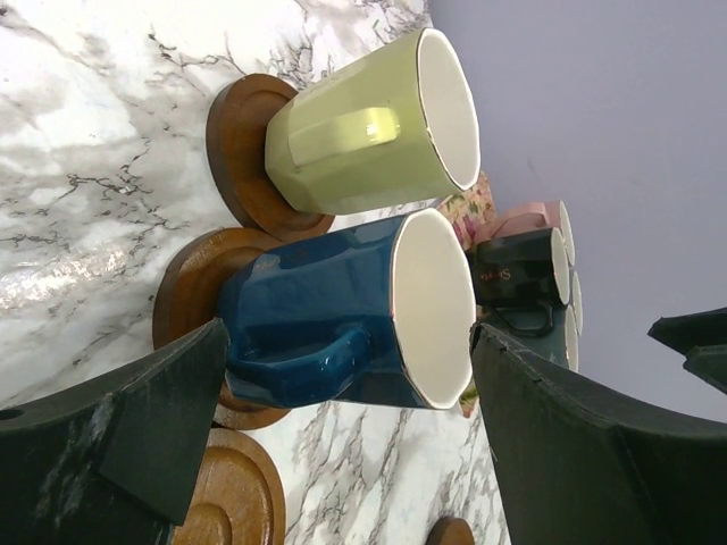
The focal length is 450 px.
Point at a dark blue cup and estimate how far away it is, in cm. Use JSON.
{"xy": [357, 315], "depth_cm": 15.9}
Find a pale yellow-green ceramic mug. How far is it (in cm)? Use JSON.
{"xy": [379, 135], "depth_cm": 18.6}
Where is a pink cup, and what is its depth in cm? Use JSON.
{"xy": [531, 216], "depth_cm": 50.3}
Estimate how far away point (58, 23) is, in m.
0.19
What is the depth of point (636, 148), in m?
0.58
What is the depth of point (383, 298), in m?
0.15
